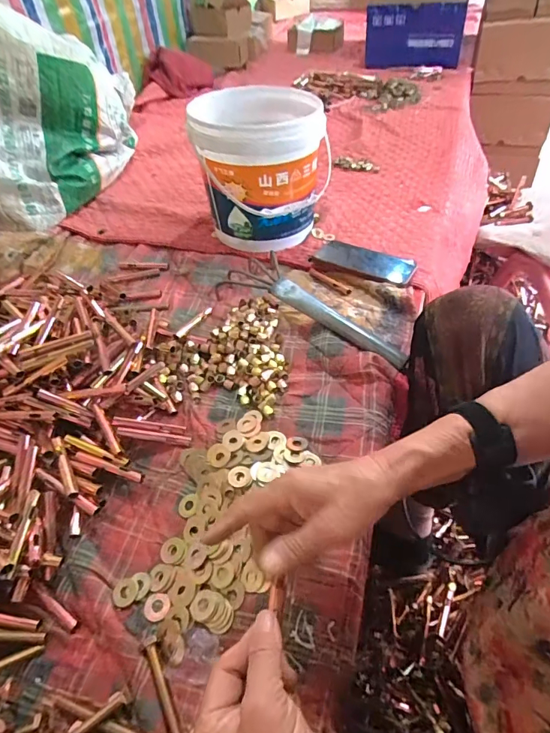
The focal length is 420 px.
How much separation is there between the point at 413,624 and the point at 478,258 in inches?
37.38

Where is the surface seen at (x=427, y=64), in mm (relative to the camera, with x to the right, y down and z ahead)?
(547, -1078, 1482)

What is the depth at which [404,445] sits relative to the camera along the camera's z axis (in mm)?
329

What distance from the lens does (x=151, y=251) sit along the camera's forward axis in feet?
2.62

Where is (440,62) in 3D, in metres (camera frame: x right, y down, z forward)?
(0.587, -1.075, 1.464)

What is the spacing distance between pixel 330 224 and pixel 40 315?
1.647ft

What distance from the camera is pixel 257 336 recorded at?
0.59 metres

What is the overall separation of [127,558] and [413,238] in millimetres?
642

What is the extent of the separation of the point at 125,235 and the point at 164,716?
29.83 inches

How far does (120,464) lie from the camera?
0.48 meters

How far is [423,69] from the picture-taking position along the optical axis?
56.83 inches

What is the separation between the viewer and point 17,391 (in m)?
0.53

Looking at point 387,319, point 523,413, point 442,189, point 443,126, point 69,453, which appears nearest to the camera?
point 523,413

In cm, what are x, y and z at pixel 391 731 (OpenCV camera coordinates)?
(15.0, 46.7, 53.0)

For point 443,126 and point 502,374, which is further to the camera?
point 443,126

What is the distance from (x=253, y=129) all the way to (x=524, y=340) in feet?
1.49

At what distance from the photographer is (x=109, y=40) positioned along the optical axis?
51.78 inches

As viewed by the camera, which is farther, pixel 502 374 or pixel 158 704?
pixel 502 374

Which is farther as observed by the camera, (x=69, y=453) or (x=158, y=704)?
(x=69, y=453)

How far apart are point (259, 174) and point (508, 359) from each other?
1.453 feet

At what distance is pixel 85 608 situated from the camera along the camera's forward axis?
0.40 m

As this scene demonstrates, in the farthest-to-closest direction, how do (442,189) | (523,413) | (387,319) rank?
(442,189), (387,319), (523,413)

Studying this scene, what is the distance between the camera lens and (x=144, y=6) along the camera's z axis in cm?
140.1
